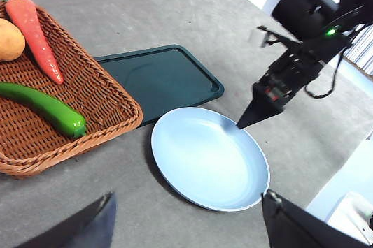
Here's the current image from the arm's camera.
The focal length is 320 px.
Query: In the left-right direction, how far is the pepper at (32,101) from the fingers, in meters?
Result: Roughly 0.202 m to the left.
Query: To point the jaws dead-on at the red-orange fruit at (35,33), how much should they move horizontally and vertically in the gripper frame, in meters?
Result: The move is 0.228 m to the left and 0.051 m up.
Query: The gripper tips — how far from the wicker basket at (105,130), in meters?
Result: 0.272 m.
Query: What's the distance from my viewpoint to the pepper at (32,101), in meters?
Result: It's about 0.407 m away.
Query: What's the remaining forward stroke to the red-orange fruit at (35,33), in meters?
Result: Still 0.378 m.
